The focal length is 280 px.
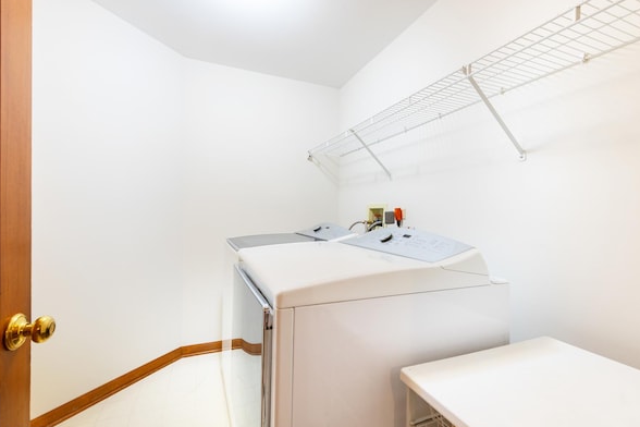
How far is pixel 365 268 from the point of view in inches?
34.8

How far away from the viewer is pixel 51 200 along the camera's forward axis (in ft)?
5.17

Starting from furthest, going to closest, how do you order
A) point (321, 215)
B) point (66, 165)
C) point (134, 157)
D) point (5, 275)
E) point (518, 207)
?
point (321, 215), point (134, 157), point (66, 165), point (518, 207), point (5, 275)

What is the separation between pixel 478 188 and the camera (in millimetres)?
1382

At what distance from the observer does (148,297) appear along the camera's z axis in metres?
2.13

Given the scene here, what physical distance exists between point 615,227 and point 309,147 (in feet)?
7.38

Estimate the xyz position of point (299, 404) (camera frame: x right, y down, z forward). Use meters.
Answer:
(-0.05, 0.51, 0.75)

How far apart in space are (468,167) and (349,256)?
2.67 ft

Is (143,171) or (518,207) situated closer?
(518,207)

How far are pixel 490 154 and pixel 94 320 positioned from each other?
2502 millimetres

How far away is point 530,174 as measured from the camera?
3.81 ft

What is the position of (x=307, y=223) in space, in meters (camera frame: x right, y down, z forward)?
(-0.13, 0.10, 2.77)

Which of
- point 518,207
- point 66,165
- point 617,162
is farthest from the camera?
point 66,165

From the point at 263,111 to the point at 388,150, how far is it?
1.24 m

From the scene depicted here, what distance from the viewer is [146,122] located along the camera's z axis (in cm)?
209

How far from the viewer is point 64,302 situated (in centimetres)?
165

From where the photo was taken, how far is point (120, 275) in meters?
1.94

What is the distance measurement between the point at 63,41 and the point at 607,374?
2.79 meters

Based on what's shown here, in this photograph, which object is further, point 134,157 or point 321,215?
point 321,215

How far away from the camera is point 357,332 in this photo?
804 millimetres

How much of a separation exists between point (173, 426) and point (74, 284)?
1040 mm

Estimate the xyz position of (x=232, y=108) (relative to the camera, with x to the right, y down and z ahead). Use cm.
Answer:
(-78, -93, 250)
